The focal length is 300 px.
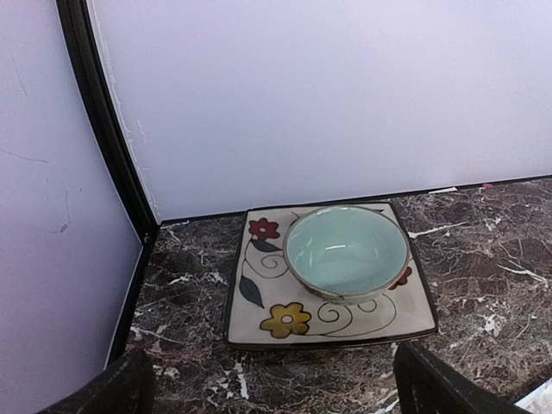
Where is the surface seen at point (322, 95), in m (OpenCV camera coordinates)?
(0.071, -0.151, 0.372)

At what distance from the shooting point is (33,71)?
22.3 centimetres

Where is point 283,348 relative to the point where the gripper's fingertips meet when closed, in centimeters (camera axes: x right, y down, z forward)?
(1.1, 7.4, 15.8)

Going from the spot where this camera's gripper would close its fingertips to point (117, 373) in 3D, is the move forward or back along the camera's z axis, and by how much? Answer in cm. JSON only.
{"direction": "back", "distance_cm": 2.2}

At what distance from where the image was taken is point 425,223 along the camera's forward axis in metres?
0.377

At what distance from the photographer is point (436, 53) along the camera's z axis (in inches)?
13.11

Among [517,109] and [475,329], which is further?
[517,109]

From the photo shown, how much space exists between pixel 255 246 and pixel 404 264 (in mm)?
183

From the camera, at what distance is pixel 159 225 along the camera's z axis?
0.487 m

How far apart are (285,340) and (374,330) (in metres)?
0.084

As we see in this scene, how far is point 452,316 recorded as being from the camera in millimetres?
260

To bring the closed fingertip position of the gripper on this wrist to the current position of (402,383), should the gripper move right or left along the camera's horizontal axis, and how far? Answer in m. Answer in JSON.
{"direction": "right", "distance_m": 0.044}

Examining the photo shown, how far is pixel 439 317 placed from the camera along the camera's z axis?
0.858 ft

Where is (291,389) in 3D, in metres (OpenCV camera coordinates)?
(0.020, 0.162, 0.230)

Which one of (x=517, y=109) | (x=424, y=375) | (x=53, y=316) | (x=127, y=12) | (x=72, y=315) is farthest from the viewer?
(x=517, y=109)

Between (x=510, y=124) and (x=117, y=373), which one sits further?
(x=510, y=124)

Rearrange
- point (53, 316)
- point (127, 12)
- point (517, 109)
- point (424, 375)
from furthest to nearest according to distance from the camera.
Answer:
point (517, 109) > point (127, 12) > point (53, 316) > point (424, 375)

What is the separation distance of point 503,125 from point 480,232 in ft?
0.716

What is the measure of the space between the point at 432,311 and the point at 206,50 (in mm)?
393

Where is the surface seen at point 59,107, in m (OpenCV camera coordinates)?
(-0.247, -0.119, 0.275)

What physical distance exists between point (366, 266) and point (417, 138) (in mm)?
246

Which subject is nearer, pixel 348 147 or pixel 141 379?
pixel 141 379

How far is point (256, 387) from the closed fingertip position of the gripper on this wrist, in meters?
0.179

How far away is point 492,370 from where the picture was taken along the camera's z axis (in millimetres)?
200

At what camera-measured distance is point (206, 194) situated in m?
0.456

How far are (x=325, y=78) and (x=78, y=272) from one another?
0.388 m

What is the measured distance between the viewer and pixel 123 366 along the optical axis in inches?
2.94
